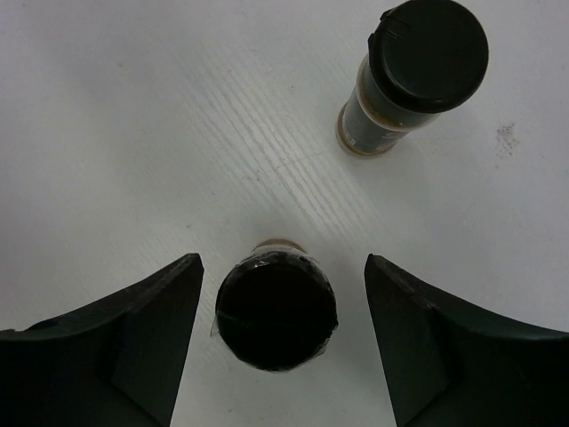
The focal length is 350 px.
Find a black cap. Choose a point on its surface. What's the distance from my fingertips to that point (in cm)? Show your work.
Where the fingertips would meet: pixel (281, 261), depth ≈ 14.9 cm
Black cap: pixel (428, 44), depth ≈ 11.7 cm
Forward = object depth − fingertip depth = 11.7 − 14.9 = -3.2 cm
Right of the fingertips ≈ 5.0 cm
Down from the fingertips ≈ -7.7 cm
Distance = √(forward² + right² + down²) = √((-3.2)² + 5.0² + (-7.7)²) = 9.7 cm
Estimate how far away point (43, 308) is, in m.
0.221
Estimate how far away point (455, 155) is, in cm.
22.0
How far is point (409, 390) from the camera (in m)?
0.095
